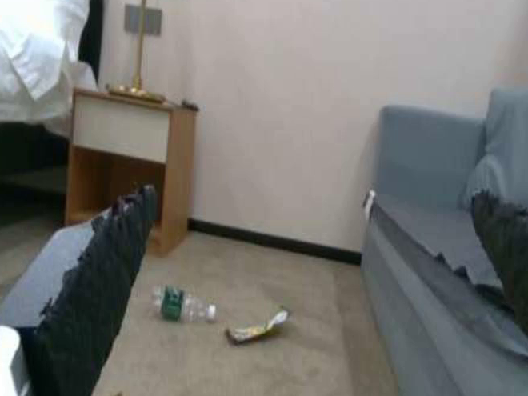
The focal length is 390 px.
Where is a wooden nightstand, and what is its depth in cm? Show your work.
Location: (130, 143)
Opposite edges: (69, 168), (191, 177)
Span in the image = √((191 - 69)² + (177 - 168)²) = 122 px
Actual span ≈ 48.6 cm
Distance from the camera = focal length · actual span / span in the image = 390 · 48.6 / 122 = 155.4 cm
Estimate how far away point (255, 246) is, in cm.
185.5
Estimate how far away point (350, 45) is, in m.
1.79
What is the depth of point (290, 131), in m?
1.85
